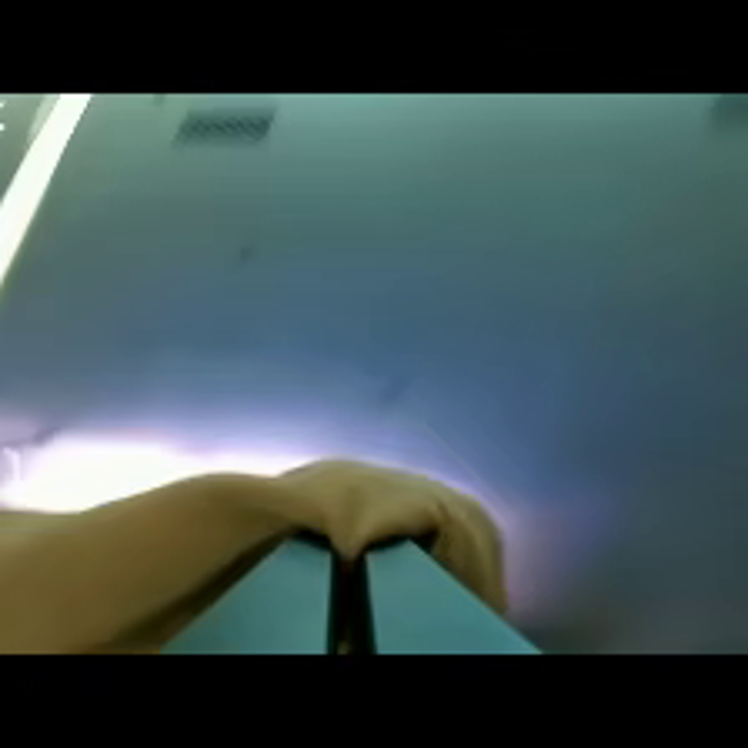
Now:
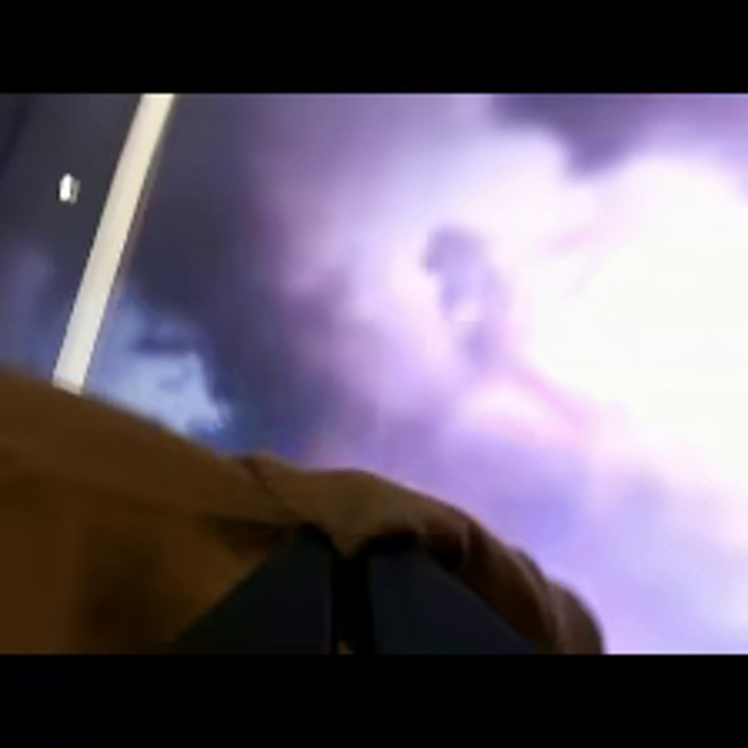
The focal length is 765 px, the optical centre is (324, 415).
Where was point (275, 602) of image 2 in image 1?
on the gripper
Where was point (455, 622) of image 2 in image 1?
on the gripper
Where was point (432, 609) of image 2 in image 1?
on the gripper
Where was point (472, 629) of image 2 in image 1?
on the gripper
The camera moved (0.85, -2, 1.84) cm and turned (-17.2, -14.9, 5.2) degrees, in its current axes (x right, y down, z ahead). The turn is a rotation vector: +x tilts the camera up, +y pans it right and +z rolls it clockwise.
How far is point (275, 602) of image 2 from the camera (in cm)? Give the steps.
Match in image 1: it moves with the camera, so can't triangulate
Depth: about 11.6 cm
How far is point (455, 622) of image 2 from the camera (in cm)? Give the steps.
Match in image 1: it moves with the camera, so can't triangulate
Depth: about 11.0 cm
